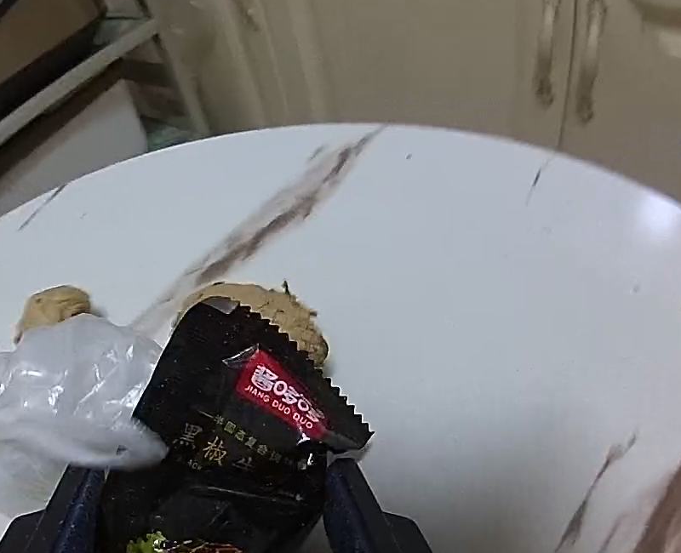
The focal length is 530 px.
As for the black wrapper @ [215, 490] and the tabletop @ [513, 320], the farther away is the tabletop.
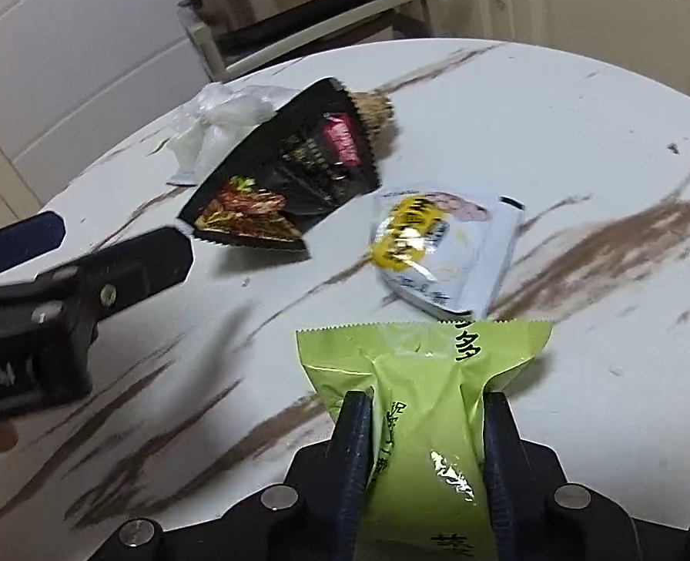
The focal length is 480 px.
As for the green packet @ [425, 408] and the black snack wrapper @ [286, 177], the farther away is the black snack wrapper.
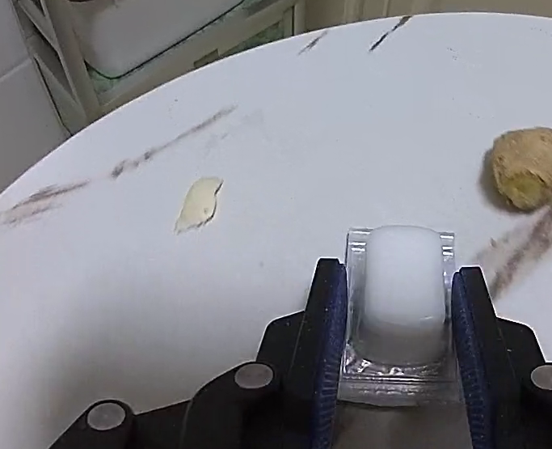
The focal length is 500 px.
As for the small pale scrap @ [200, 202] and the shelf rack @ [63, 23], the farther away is the shelf rack.
